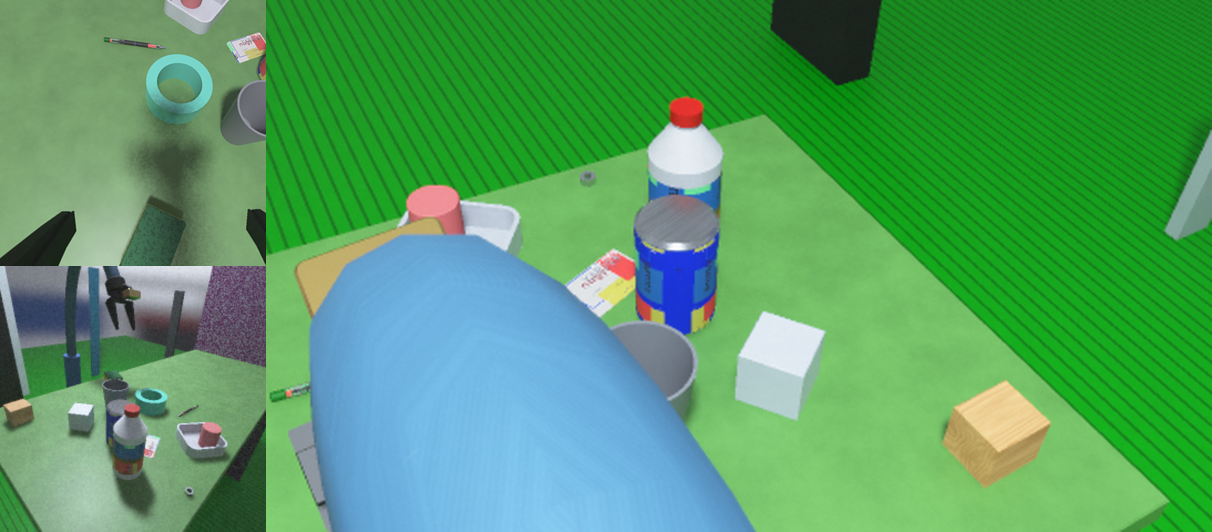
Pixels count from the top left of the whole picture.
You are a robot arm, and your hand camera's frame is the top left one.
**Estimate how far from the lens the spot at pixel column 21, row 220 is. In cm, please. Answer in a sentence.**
From the lens, the spot at pixel column 21, row 220 is about 31.8 cm away.

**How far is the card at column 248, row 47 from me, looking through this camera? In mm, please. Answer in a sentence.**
The distance between the lens and the card at column 248, row 47 is 393 mm.

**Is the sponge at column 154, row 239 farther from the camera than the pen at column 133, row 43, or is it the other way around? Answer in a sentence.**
When the sponge at column 154, row 239 and the pen at column 133, row 43 are compared by camera distance, the farther is the pen.

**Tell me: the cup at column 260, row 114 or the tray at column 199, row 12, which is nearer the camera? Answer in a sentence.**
Weighing the cup at column 260, row 114 against the tray at column 199, row 12 for camera distance, the nearer is the cup.

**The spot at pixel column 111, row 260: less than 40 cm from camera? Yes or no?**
Yes.

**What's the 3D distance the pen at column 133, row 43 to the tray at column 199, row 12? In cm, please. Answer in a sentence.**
In the real scene, the pen at column 133, row 43 and the tray at column 199, row 12 are separated by 17.0 cm, point to point.

